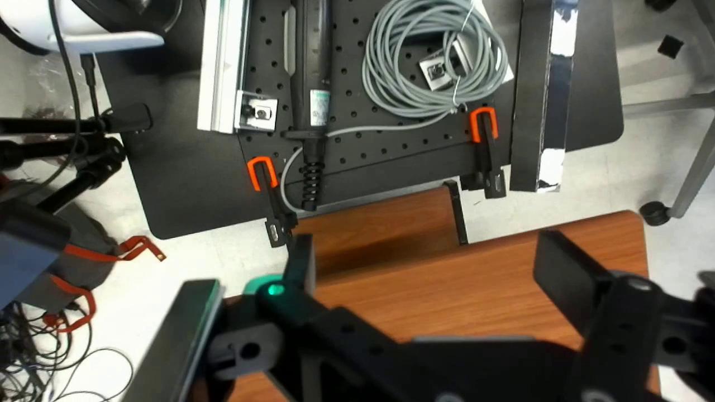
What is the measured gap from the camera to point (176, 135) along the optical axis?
50.8 centimetres

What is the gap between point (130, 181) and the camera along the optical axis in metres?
1.223

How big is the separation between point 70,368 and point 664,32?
213.0cm

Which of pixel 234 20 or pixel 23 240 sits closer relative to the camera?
pixel 23 240

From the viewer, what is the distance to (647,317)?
9.6 centimetres

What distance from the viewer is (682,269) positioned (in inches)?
51.72

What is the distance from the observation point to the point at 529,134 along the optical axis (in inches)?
19.46

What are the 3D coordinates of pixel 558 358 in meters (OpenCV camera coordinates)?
(0.044, 0.035, 0.090)

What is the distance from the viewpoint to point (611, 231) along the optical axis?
506mm

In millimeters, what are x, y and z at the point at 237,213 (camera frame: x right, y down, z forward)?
(-153, 15, 522)

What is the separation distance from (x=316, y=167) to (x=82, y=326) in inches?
50.50

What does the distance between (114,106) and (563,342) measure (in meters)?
0.635

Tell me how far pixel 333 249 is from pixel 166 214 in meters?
0.713

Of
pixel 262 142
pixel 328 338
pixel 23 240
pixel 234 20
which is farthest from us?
pixel 262 142

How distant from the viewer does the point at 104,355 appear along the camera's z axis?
1.361 meters

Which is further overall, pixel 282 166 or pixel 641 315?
pixel 282 166

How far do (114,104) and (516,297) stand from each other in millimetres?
551

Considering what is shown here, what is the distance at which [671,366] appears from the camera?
0.116 meters

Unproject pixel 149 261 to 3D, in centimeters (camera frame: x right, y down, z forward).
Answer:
(-67.5, 19.3, 133.0)

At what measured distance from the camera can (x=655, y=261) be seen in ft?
4.294

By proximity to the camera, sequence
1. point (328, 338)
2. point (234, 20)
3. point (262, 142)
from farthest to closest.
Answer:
point (262, 142) → point (234, 20) → point (328, 338)

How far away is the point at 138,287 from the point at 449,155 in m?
1.223

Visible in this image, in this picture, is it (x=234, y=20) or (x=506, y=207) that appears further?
(x=506, y=207)
